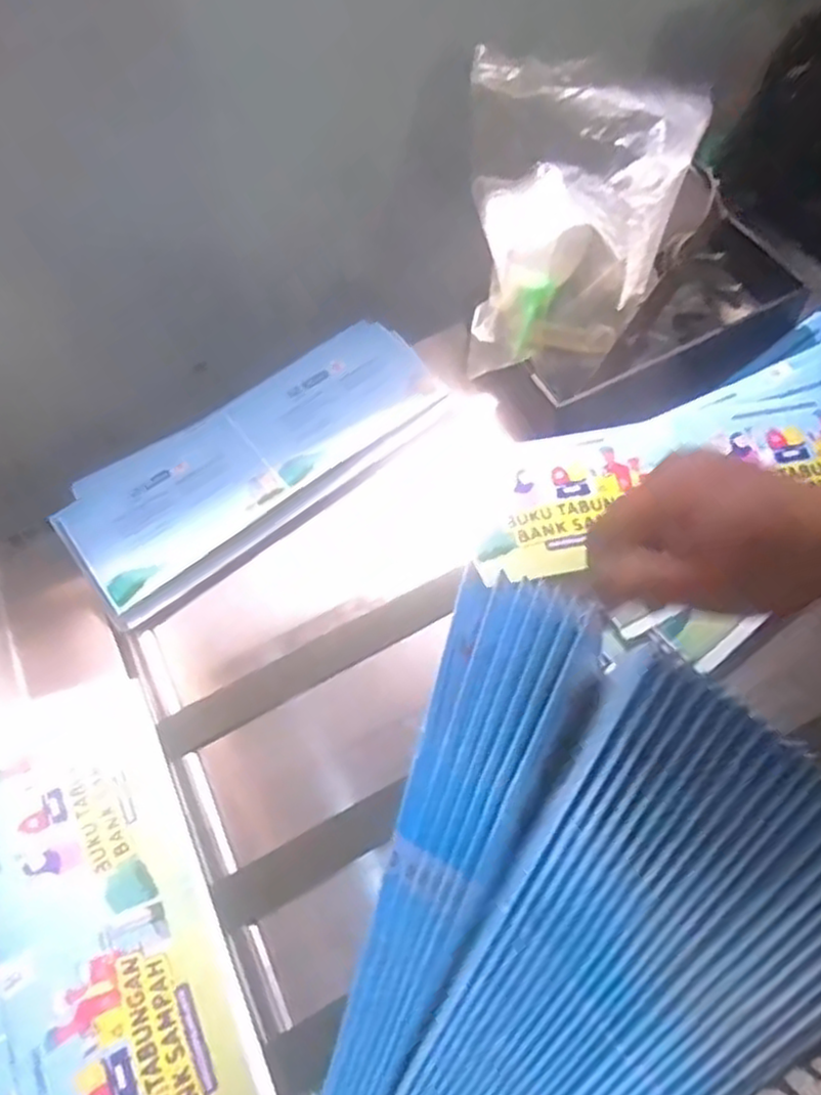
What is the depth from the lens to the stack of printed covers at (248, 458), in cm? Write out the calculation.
Edges: (84, 573), (412, 348)
Physical size across the view ≈ 31.9 cm
Size in pixels = √((412 - 84)² + (573 - 348)²) = 398 px
Focal length ≈ 760 px
Distance = focal length × physical size / size in pixels = 760 × 31.9 / 398 = 60.9 cm
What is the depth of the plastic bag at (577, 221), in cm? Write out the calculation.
Edges: (589, 59), (589, 356)
Physical size across the view ≈ 23.4 cm
Size in pixels = 356 - 59 = 297 px
Distance = focal length × physical size / size in pixels = 760 × 23.4 / 297 = 59.9 cm
